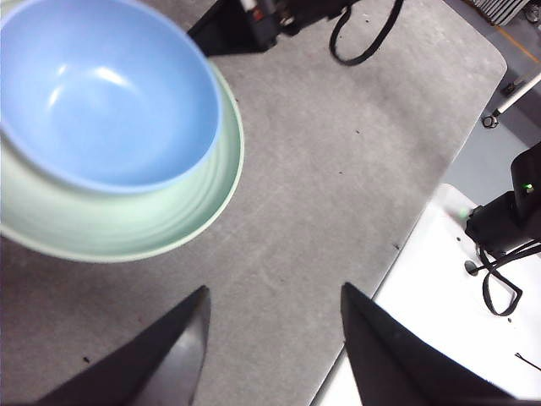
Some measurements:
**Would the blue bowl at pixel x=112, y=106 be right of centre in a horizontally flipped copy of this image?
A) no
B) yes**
B

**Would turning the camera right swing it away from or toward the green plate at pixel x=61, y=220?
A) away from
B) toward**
A

